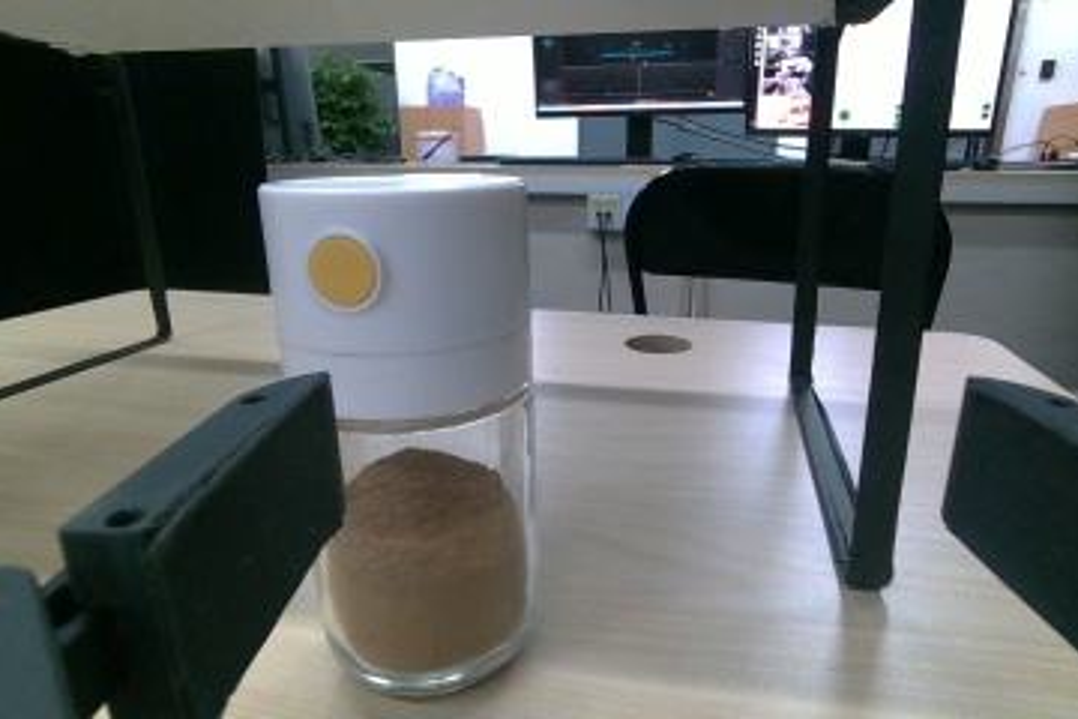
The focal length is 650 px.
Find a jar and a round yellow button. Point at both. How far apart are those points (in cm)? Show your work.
Jar: at (396, 250), depth: about 12.8 cm
Round yellow button: at (342, 271), depth: about 12.8 cm
Offset in the image plane: about 1.1 cm
Depth offset = 12.8 - 12.8 = 0.0 cm
Distance = sqrt(offset in the image plane^2 + depth offset^2) = sqrt(1.1^2 + 0.0^2) = 1.1 cm
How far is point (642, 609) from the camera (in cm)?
20.3
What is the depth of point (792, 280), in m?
0.93
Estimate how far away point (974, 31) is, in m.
1.54
